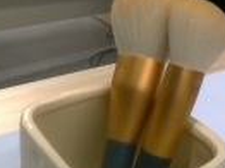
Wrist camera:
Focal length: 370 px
- How much extra distance from the camera does the point at (29, 24) have compared with the brushes located at (177, 100)? Use centimeters.
- 142.3 cm
- How much extra distance from the camera does the point at (57, 43) have compared with the point at (160, 41)? Use centimeters.
- 171.4 cm
- How much extra distance from the camera does the point at (95, 5) have compared with the point at (205, 59)? Use centimeters.
- 163.2 cm
- How much extra distance from the camera does the point at (52, 35) have compared with the point at (110, 86)? Use centimeters.
- 163.4 cm
